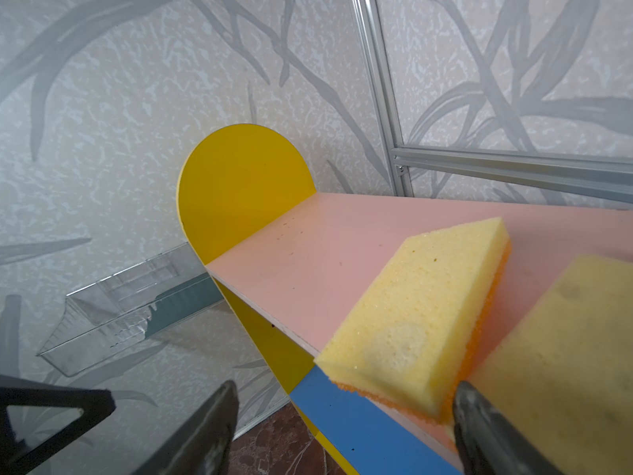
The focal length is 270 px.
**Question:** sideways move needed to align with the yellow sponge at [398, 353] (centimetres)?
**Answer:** right 2.6 cm

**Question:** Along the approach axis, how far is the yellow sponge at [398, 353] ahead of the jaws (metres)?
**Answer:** roughly 0.022 m

